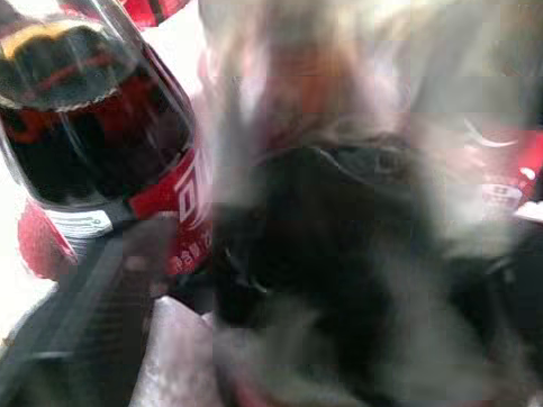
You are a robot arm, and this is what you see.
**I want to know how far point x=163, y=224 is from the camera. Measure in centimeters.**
11.1 centimeters.

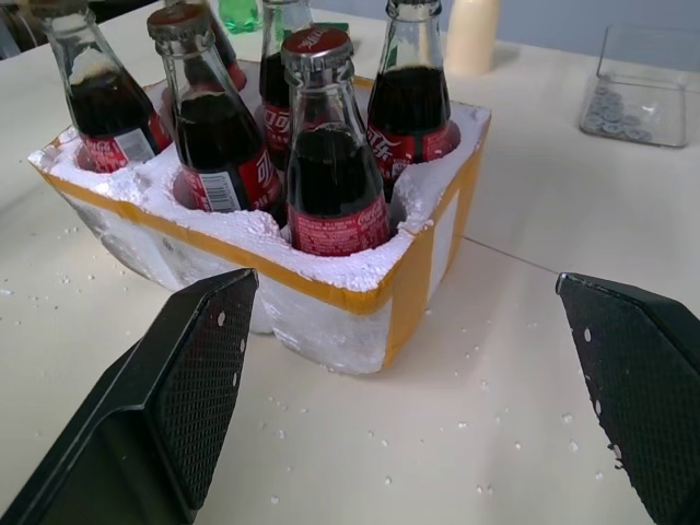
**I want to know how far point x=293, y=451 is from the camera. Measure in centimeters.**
24.1 centimeters.

